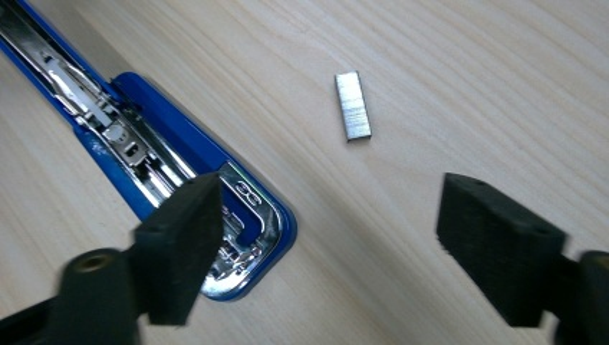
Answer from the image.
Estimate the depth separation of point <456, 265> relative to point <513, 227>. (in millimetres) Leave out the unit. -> 84
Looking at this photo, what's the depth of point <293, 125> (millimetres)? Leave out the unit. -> 170
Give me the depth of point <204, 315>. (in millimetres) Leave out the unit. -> 157
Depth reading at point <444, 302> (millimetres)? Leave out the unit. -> 147
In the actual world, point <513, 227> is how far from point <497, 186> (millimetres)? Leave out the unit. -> 102
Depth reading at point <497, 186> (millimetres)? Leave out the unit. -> 154
